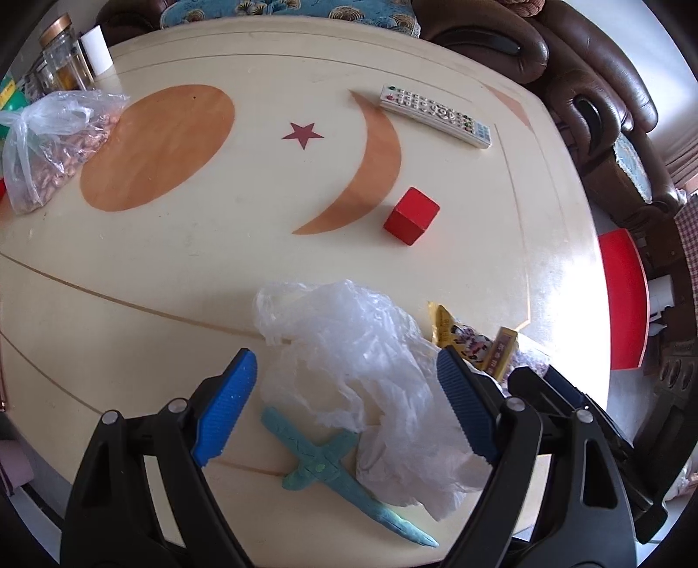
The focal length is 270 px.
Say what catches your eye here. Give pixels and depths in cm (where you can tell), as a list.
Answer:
- crumpled clear plastic bag [349,350]
- cream round desk [183,245]: 18.0 cm
- teal cross-shaped rubber toy [323,463]: 14.5 cm

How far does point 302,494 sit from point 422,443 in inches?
3.94

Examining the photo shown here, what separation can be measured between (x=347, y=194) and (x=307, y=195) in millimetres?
33

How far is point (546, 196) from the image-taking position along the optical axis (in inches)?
10.91

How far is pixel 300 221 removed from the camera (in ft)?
0.66

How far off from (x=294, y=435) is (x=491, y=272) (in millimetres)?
210

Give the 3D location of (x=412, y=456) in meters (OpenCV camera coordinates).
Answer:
(0.036, 0.100, 0.127)

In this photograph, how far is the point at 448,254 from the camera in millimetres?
219

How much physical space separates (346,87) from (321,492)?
39.9 centimetres

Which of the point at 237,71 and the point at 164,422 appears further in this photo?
the point at 237,71

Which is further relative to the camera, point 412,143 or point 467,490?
point 412,143

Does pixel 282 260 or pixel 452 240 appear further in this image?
pixel 452 240

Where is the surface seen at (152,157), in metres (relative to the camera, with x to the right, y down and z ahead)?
(-0.197, -0.124, 0.194)

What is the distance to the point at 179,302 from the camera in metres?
0.17

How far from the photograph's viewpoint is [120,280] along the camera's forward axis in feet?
0.53

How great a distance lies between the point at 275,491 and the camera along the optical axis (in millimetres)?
144

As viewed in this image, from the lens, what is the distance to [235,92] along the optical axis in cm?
23.2

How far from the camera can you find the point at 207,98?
0.22 m
